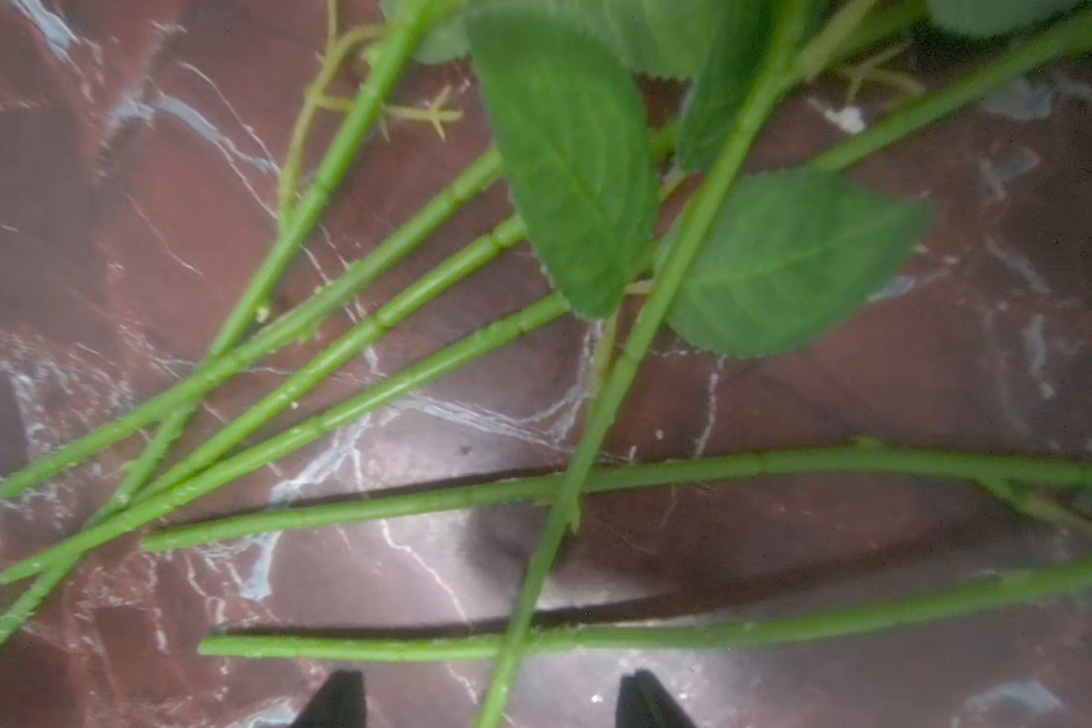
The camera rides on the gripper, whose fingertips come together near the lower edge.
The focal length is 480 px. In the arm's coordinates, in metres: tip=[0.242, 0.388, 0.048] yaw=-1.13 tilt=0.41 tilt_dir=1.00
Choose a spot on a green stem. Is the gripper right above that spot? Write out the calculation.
Green stem: pixel (630, 639)
Going straight down, the gripper lands at: (519, 606)
Error right in the image ≈ 0.029 m
Error up in the image ≈ -0.004 m
Image right, in the arm's axes = (cos(yaw), sin(yaw)) = (cos(-1.13), sin(-1.13)) = (0.427, -0.904)
Image up, in the arm's axes = (-sin(yaw), cos(yaw)) = (0.904, 0.427)
Move = error right × image right + error up × image up = 0.029 × (0.427, -0.904) + (-0.004) × (0.904, 0.427) = (0.009, -0.028) m
New position = tip + move = (0.242, 0.388) + (0.009, -0.028) = (0.251, 0.360) m
Length of the move = √(0.009² + (-0.028)²) = 0.029 m
Lined up (within 0.02 m)? 0.029 ≥ 0.02, so no
